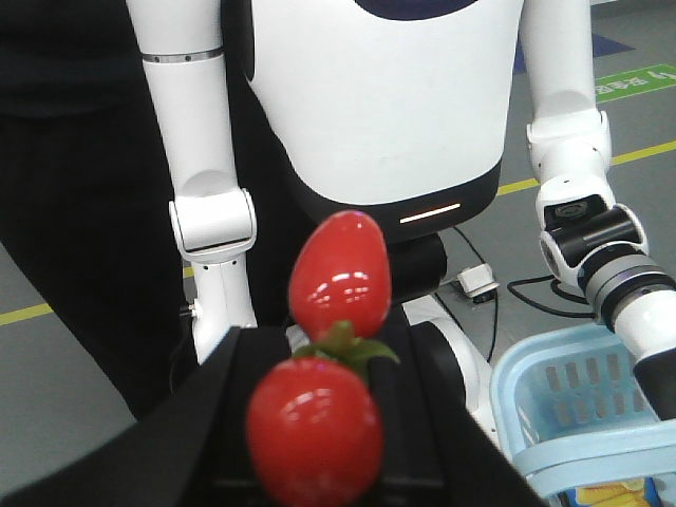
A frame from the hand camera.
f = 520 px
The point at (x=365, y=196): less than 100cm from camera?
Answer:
yes
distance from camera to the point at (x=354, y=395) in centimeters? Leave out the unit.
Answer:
7
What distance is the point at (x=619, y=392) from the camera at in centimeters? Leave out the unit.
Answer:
50
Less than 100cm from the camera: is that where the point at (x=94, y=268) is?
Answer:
yes
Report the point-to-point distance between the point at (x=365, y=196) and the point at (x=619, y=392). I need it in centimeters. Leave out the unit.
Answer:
31
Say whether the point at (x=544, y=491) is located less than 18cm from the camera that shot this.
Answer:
no
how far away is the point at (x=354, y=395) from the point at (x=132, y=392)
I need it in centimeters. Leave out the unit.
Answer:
99
